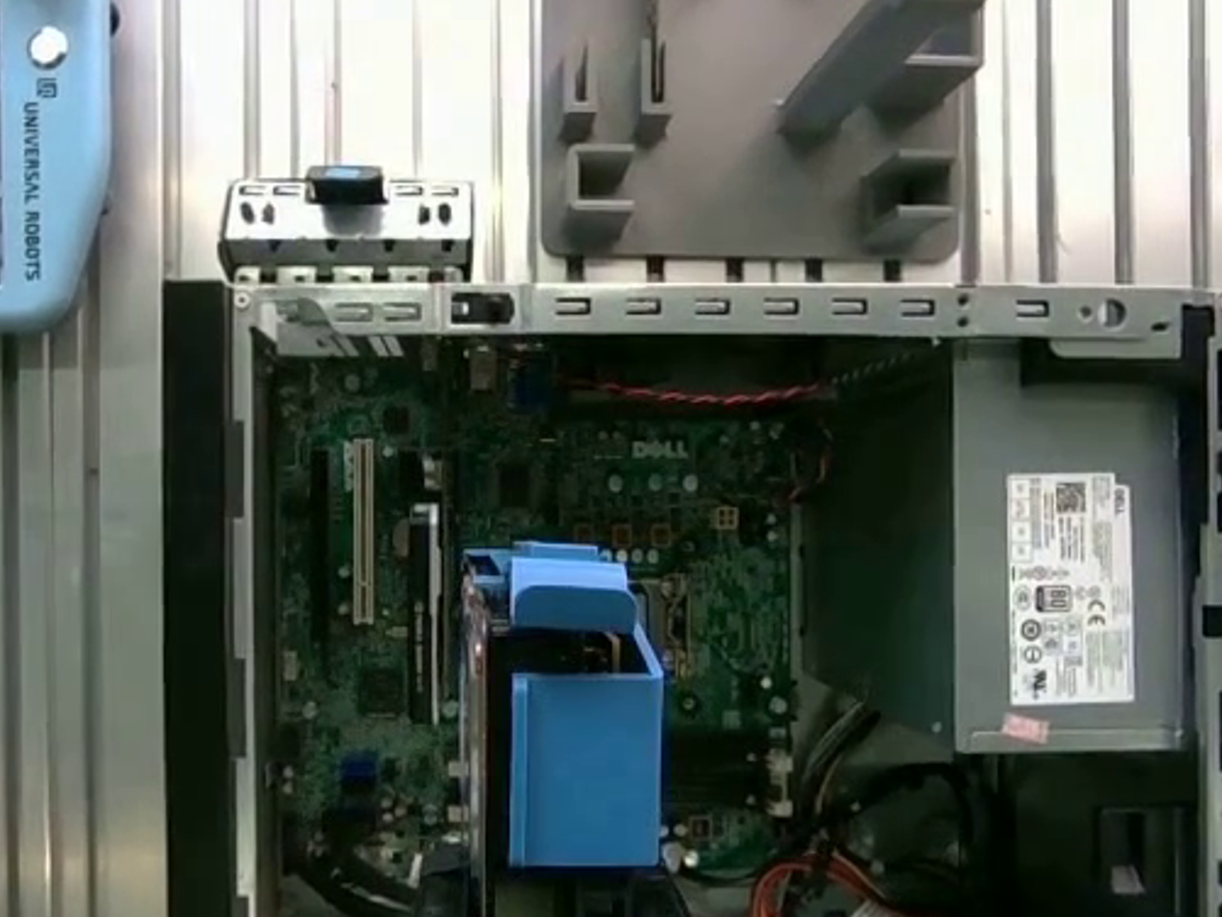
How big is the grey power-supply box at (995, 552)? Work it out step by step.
True size ≈ 13.6 cm
Edge pixels: (992, 342), (998, 749)
Size in pixels = √((998 − 992)² + (749 − 342)²) = 407 px
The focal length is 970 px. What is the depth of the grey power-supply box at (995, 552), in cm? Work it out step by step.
Depth = focal length × true size ÷ size in pixels = 970 × 13.6 ÷ 407 = 32.4 cm
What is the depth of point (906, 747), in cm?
46.8
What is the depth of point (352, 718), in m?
0.454
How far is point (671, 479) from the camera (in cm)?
45.9
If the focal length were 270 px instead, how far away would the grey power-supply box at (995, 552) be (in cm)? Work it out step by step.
Depth = focal length × true size ÷ size in pixels = 270 × 13.6 ÷ 407 = 9.0 cm
